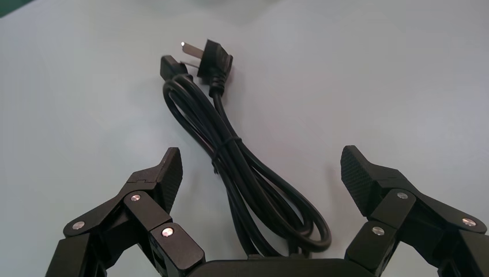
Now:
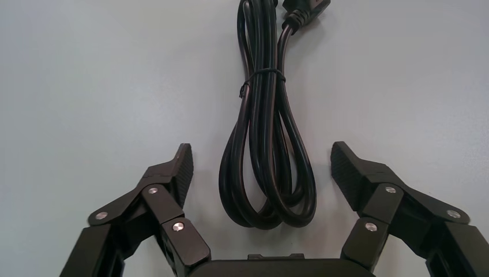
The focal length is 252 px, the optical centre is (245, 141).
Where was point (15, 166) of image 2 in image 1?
[34, 223]
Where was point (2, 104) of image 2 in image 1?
[17, 164]
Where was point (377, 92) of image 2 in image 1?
[351, 132]
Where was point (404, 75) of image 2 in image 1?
[373, 115]
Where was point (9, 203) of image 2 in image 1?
[30, 259]
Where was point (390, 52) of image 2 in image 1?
[359, 94]
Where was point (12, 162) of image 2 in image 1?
[31, 220]
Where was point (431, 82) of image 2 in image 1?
[396, 120]
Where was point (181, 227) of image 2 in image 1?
on the gripper
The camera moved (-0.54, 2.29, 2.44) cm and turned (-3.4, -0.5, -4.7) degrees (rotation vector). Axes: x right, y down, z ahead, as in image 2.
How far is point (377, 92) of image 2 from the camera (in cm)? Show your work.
Match in image 1: (351, 132)
Lens distortion: small
Corrected for the turn = (351, 132) rotated by (3.4, 0.5, 4.7) degrees = (355, 126)
Shift in y = 126 − 92 = 34 px
Pixels from centre = 126 − 141 = -15 px
Depth = (focal length × move down − pixels from centre × move ahead) / shift = (252 × 2.29 − (-15) × 2.44) / 34 = (577.08 − (-36.6)) / 34 = 613.68 / 34 = 18.0 cm
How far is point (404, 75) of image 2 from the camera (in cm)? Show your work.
Match in image 1: (373, 115)
Lens distortion: small
Corrected for the turn = (373, 115) rotated by (3.4, 0.5, 4.7) degrees = (379, 110)
Shift in y = 110 − 75 = 35 px
Pixels from centre = 110 − 141 = -31 px
Depth = (focal length × move down − pixels from centre × move ahead) / shift = (252 × 2.29 − (-31) × 2.44) / 35 = (577.08 − (-75.64)) / 35 = 652.72 / 35 = 18.6 cm
